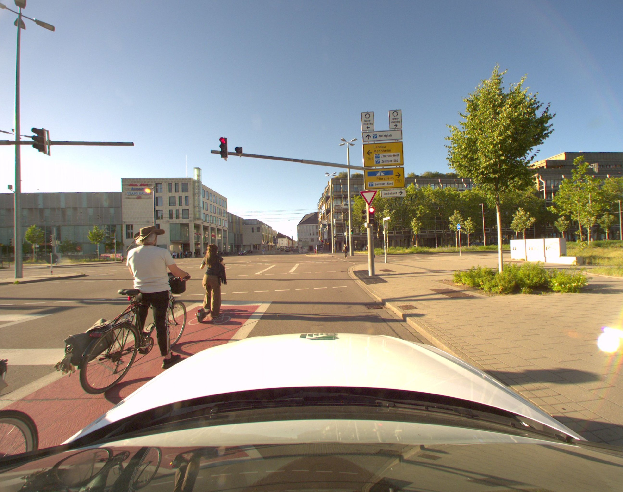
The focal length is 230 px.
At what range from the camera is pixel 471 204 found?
67.5 meters

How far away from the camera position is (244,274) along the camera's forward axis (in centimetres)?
1282

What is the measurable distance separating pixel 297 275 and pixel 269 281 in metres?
2.17

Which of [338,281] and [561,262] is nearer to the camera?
[338,281]

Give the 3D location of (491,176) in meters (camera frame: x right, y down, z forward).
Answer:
(5.43, -2.09, 7.22)

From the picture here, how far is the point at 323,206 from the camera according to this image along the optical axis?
234ft

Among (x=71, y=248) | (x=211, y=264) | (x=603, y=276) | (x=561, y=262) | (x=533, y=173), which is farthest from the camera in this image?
(x=71, y=248)

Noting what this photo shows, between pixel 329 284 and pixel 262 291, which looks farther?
pixel 329 284

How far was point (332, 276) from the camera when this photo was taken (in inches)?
447

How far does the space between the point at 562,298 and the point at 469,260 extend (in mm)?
12871

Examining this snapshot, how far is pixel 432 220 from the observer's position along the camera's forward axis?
58.7m

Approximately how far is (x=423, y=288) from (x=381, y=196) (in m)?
5.31

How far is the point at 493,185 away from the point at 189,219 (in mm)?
66974

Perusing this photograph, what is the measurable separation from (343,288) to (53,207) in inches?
3350

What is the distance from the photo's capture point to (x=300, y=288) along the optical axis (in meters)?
8.43

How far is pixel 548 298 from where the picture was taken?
5308 mm

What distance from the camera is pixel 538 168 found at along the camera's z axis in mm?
6935

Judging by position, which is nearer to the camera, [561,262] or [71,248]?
[561,262]

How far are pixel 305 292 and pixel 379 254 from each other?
2360 cm

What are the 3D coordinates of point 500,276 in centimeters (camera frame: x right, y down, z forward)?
(506, 87, 641)

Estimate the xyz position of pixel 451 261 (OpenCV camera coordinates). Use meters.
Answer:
(9.94, 1.19, 17.15)

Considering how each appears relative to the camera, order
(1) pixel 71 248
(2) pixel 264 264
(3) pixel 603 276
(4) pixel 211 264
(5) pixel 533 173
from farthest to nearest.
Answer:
(1) pixel 71 248 → (2) pixel 264 264 → (3) pixel 603 276 → (5) pixel 533 173 → (4) pixel 211 264

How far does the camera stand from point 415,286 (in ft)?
25.1
